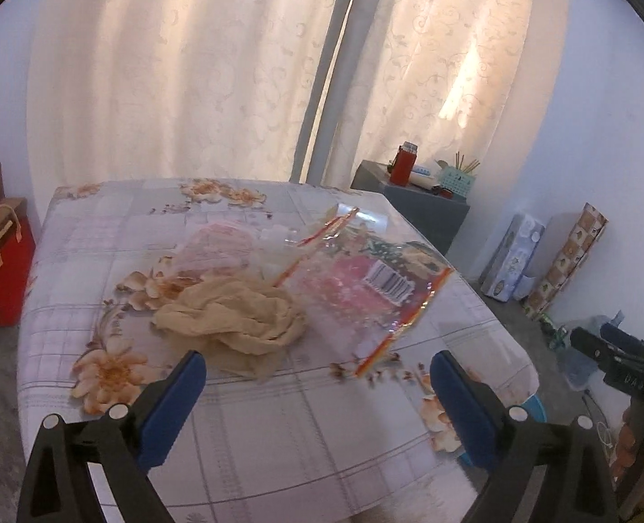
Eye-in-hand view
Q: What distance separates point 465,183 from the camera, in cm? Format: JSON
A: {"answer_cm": 125.7}
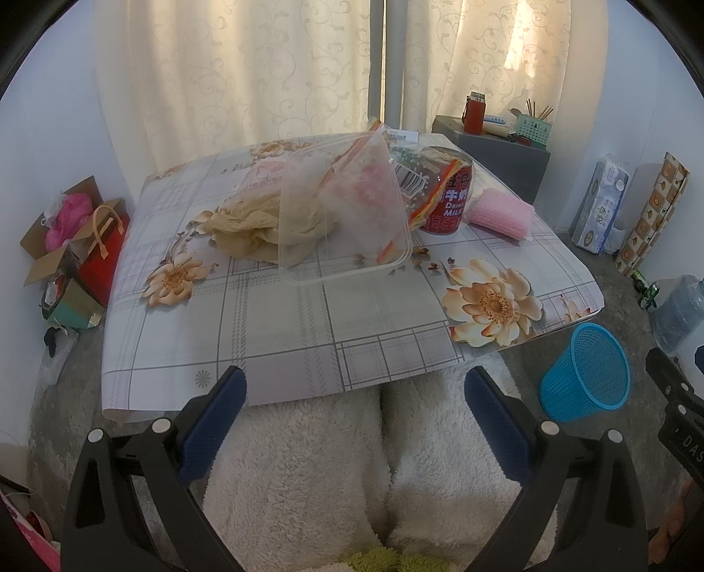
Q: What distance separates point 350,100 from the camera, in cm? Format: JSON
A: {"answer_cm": 96.8}
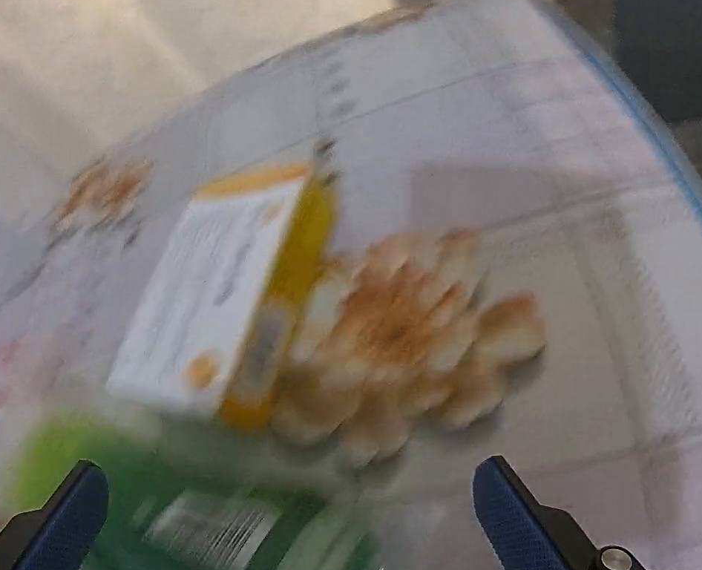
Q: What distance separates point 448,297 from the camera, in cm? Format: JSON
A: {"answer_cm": 17.8}
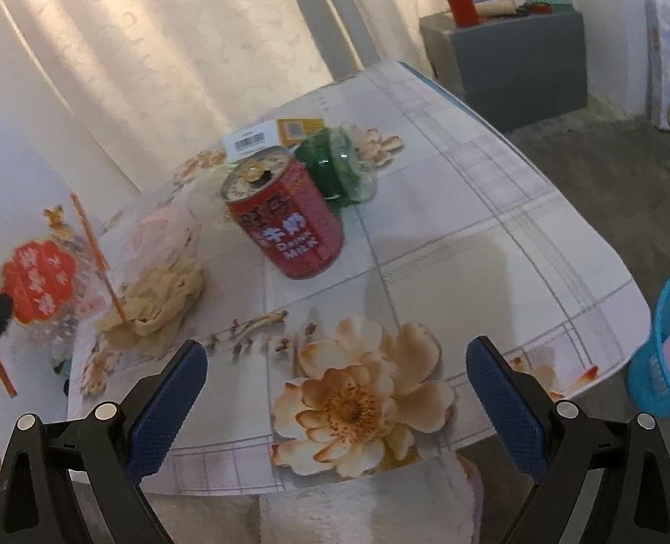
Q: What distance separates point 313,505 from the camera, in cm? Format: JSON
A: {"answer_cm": 15.0}
